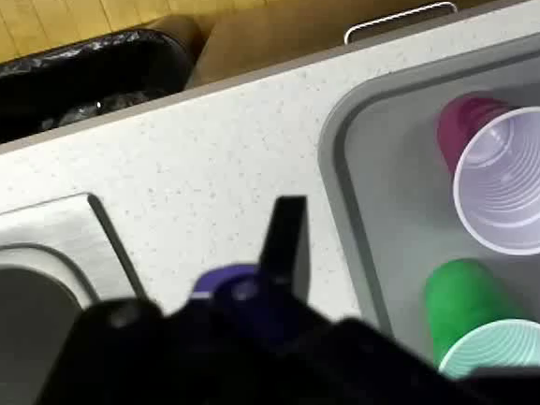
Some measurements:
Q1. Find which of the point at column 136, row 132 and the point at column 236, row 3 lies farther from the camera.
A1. point at column 236, row 3

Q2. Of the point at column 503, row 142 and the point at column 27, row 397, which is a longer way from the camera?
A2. point at column 27, row 397

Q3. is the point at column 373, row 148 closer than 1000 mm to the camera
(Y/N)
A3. Y

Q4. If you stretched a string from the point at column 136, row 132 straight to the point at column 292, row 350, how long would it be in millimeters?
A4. 418

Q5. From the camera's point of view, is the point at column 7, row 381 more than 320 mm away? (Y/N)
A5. Y

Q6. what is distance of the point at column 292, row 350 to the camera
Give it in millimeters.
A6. 96

